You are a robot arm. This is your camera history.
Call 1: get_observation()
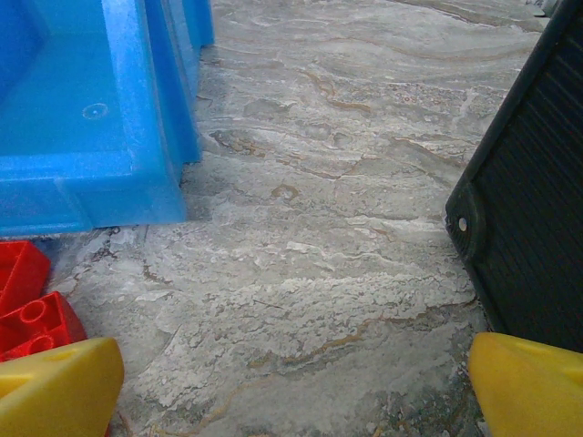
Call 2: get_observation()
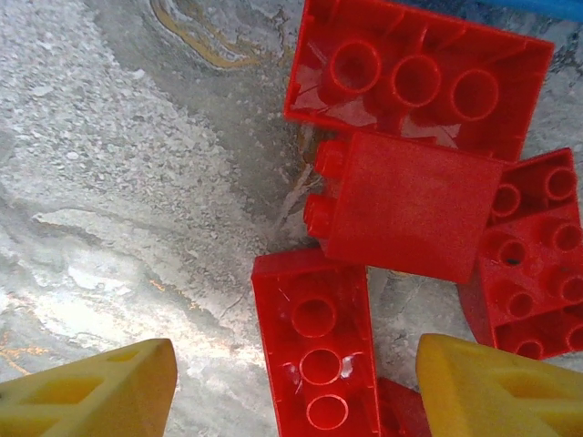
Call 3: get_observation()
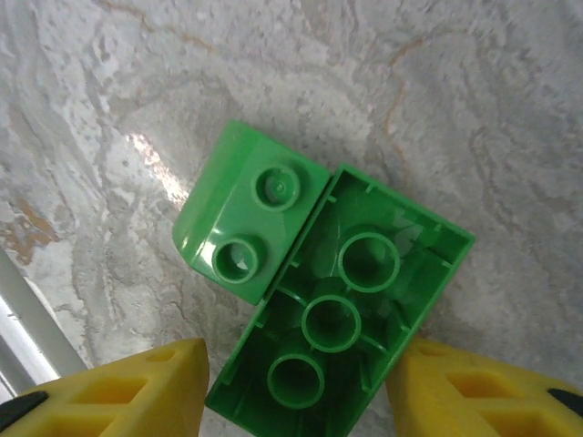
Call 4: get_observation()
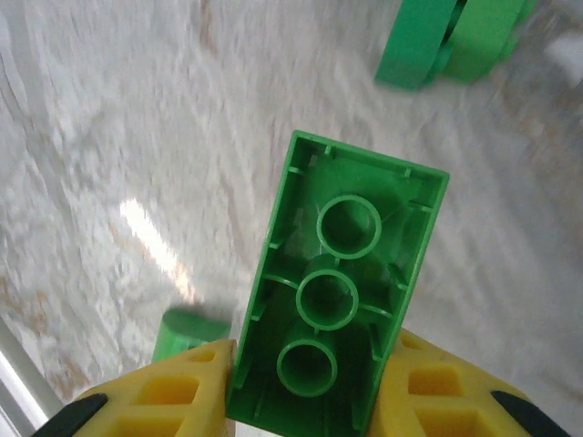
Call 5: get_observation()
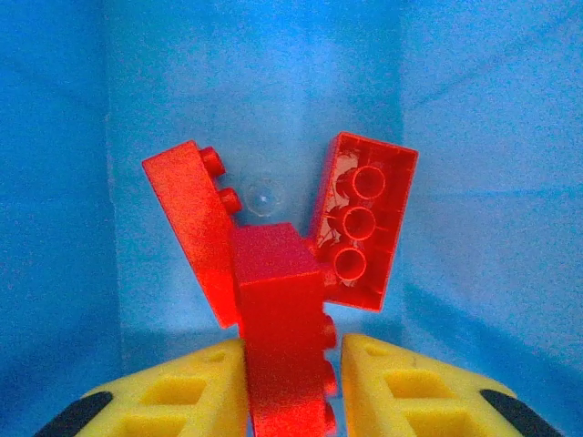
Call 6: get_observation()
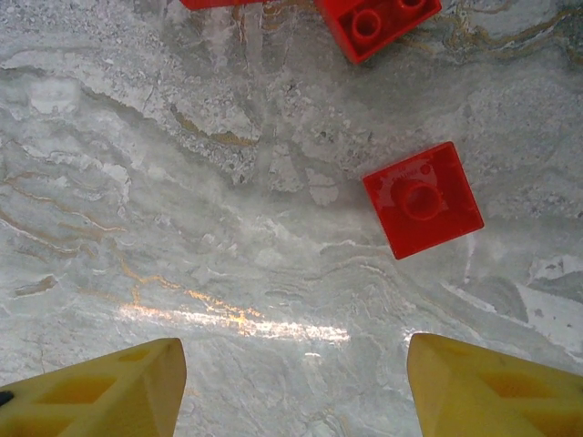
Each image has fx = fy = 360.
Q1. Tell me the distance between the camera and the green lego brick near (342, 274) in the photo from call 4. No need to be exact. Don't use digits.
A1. seven centimetres

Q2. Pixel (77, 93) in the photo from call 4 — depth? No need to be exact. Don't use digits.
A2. eighteen centimetres

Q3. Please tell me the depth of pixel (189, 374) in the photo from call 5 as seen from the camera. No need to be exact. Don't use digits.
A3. seven centimetres

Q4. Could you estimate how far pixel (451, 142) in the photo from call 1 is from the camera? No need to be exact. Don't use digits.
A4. twenty-three centimetres

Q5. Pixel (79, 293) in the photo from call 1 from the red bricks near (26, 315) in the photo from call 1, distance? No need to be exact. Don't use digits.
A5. three centimetres

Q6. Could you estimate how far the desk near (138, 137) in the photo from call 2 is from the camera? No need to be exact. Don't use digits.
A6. eleven centimetres

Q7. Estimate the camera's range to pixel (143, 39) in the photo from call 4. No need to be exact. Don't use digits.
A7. seventeen centimetres

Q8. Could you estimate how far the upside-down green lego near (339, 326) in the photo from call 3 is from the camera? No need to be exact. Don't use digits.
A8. nine centimetres

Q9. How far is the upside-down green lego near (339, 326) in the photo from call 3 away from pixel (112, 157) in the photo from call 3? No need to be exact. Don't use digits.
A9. eight centimetres

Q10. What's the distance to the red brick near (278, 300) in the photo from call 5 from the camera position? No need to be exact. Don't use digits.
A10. eight centimetres

